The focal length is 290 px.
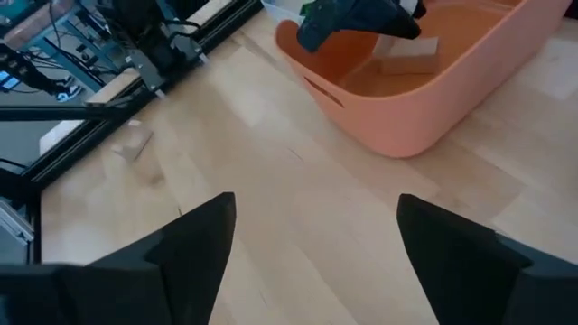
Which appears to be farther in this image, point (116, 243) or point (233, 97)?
point (233, 97)

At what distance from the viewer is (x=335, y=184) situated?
1.033ft

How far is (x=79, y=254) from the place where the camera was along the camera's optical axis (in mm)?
410

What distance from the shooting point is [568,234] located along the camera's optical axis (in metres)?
0.218

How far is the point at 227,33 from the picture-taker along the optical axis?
1.854ft

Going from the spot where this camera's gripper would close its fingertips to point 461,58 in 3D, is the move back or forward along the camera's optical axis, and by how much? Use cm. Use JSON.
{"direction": "forward", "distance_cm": 9.0}

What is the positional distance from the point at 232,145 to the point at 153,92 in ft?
0.815

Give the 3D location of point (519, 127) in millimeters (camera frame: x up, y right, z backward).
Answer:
(31, 220, -272)

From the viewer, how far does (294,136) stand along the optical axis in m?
0.372

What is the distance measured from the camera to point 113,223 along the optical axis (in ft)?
1.367

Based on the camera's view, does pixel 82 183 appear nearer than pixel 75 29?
Yes

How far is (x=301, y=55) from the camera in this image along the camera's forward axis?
320 millimetres

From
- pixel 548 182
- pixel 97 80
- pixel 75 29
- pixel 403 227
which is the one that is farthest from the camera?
pixel 75 29

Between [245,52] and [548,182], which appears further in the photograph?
[245,52]

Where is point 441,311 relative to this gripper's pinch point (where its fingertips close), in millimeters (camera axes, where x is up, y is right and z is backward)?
(-25, 33, 27)

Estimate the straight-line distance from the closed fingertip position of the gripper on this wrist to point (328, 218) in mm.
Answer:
196

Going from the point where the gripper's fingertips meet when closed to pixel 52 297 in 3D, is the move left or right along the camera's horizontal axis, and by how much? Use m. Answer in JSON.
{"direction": "left", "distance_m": 0.040}

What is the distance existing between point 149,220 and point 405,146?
0.335m

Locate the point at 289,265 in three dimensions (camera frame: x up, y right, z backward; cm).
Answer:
(-10.4, 0.2, -28.7)

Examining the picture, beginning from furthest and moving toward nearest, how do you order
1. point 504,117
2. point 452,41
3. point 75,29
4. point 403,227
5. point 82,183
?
point 75,29 → point 82,183 → point 452,41 → point 504,117 → point 403,227

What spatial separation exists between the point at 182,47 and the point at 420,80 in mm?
424

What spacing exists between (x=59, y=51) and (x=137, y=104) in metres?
1.321

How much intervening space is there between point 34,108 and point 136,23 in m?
0.214

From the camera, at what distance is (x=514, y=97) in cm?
28.9

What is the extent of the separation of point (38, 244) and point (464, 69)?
61.9 cm

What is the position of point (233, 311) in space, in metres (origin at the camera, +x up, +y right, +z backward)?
(-0.148, -0.053, -0.284)

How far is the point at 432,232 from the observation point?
8.5 centimetres
